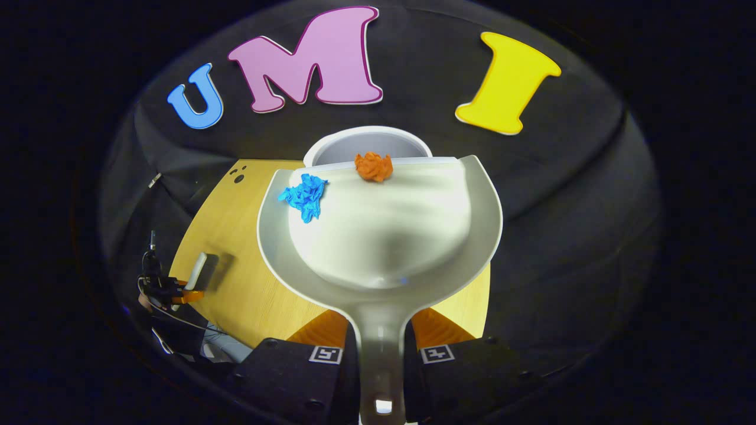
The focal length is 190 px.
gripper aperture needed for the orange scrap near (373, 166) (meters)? 0.035 meters
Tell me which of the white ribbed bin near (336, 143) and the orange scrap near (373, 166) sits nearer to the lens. The orange scrap
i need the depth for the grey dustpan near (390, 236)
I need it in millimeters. 156 millimeters
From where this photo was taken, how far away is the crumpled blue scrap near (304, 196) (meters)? 0.165 meters
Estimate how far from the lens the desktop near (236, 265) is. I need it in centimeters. 43.5 centimeters
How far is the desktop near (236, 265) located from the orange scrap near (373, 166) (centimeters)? 54.8 centimeters
